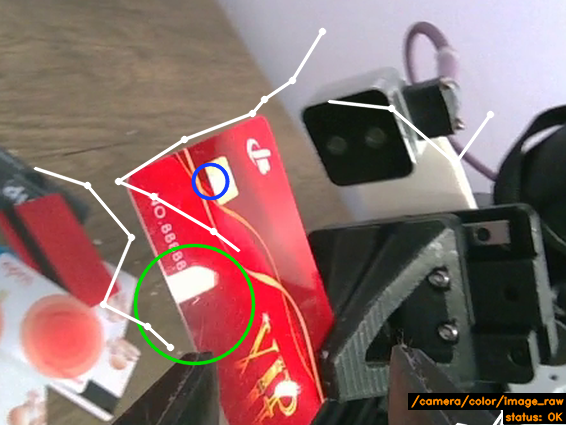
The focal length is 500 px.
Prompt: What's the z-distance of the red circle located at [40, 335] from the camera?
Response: 31.0 cm

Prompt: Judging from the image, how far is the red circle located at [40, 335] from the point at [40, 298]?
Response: 2.3 cm

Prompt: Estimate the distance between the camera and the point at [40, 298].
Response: 32.1 cm

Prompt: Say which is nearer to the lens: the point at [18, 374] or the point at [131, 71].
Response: The point at [18, 374]

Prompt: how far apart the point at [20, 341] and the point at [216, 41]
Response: 51.2 cm

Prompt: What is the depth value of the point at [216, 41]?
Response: 69.8 cm

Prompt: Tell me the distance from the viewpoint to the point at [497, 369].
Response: 19.5 cm

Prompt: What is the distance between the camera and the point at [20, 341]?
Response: 29.9 cm

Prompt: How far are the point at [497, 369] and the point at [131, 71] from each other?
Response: 45.0 cm

